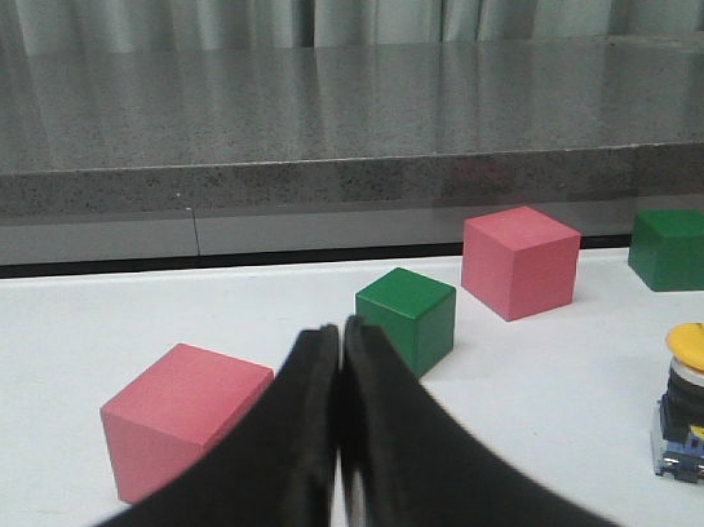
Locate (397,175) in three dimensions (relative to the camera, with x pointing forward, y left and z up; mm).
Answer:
(526, -38, 74)

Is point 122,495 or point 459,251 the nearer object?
point 122,495

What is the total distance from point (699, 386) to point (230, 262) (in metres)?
0.38

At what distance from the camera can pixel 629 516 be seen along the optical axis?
0.32 meters

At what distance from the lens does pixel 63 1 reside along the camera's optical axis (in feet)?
3.40

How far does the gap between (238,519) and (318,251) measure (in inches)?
20.19

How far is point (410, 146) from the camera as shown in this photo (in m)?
0.54

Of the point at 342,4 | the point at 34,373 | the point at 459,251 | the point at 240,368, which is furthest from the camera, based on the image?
the point at 342,4

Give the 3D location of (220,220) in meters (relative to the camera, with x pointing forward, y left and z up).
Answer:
(0.546, 0.114, 0.038)

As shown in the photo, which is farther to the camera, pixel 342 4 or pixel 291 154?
pixel 342 4

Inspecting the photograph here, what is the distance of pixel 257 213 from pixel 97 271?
0.515ft

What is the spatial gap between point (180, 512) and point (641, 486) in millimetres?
334

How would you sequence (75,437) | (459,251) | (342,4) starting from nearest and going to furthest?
(75,437), (459,251), (342,4)

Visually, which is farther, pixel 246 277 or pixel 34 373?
pixel 246 277

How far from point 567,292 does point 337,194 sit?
0.20 m

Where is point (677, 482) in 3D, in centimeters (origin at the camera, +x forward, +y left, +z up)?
(34.0, -16.7, -11.2)

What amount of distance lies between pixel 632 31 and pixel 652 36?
4.70 inches

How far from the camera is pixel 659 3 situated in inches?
43.64

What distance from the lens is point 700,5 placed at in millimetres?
1083

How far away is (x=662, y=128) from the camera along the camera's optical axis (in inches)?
22.08

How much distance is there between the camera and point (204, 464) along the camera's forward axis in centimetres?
7.3

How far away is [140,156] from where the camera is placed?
0.54 metres

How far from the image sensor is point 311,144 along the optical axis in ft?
1.83
